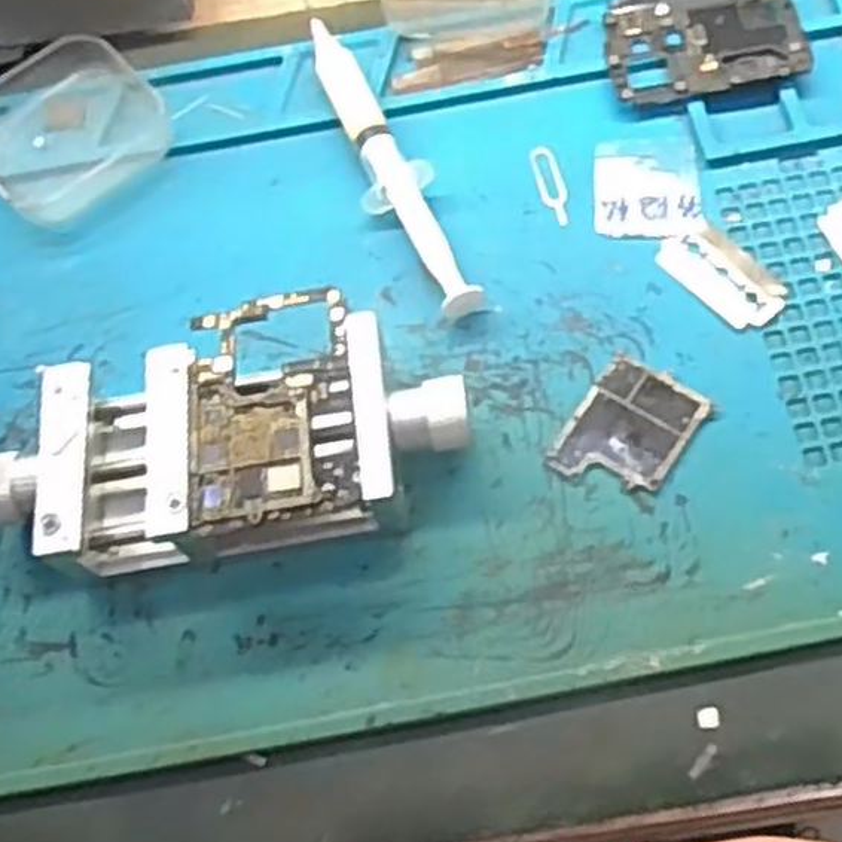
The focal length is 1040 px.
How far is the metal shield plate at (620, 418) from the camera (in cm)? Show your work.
Edge pixels: (643, 364), (566, 479)
Physical span ≈ 4.1 cm
Span in the image = √((643 - 566)² + (479 - 364)²) = 138 px
Distance from the camera = focal length · physical span / span in the image = 1040 · 4.1 / 138 = 30.9 cm
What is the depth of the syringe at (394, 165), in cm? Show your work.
Edge pixels: (310, 22), (470, 317)
Physical span ≈ 11.4 cm
Span in the image = √((470 - 310)² + (317 - 22)²) = 336 px
Distance from the camera = focal length · physical span / span in the image = 1040 · 11.4 / 336 = 35.3 cm
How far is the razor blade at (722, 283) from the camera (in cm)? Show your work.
Edge pixels: (669, 237), (770, 323)
Physical span ≈ 4.2 cm
Span in the image = √((770 - 669)² + (323 - 237)²) = 133 px
Distance from the camera = focal length · physical span / span in the image = 1040 · 4.2 / 133 = 32.8 cm
